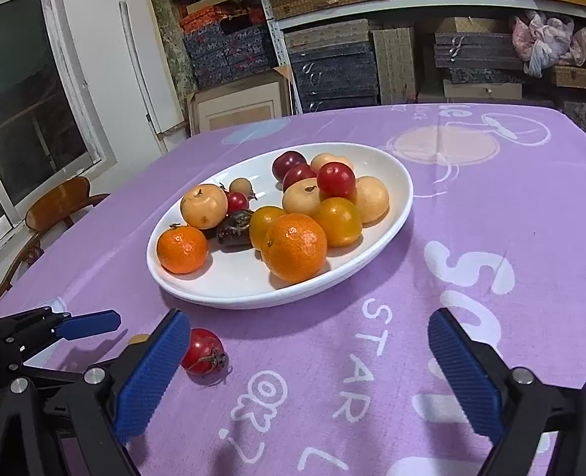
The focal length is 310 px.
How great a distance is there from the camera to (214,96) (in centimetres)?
145.2

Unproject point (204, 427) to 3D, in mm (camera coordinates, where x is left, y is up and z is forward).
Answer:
(55, -116, 156)

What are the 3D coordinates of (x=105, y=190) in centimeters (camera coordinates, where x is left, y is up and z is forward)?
(92.0, 22.5, 127.8)

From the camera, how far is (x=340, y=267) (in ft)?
0.60

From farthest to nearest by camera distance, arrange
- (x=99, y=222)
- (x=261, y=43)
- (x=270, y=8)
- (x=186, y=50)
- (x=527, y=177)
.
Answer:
(x=186, y=50), (x=261, y=43), (x=270, y=8), (x=99, y=222), (x=527, y=177)

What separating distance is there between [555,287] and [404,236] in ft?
0.45

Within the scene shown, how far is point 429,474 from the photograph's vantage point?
0.338 feet

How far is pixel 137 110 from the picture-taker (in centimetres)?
135.0

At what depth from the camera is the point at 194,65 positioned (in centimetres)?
152.9

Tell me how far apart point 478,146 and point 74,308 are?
55.8 centimetres

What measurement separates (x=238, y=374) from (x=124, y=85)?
62.89 inches

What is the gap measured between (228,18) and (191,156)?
1271 mm

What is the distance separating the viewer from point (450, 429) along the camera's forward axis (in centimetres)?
11.9

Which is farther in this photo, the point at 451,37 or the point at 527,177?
the point at 451,37

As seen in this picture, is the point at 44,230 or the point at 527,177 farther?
the point at 44,230

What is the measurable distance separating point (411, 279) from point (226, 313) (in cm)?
14.3

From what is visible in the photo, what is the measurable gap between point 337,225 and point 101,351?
237 millimetres

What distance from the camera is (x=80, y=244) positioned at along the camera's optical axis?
432 millimetres

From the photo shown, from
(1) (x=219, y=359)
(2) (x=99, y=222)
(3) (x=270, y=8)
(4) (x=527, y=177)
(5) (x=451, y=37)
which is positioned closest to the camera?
(1) (x=219, y=359)

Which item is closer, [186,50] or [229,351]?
[229,351]

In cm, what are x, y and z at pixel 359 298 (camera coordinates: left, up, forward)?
(-4.6, -4.3, 20.9)

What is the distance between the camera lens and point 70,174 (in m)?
1.17

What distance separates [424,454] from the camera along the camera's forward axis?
0.370 ft
